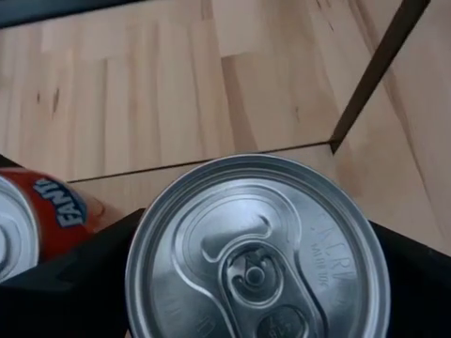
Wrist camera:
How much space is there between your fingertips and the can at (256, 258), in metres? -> 0.041 metres
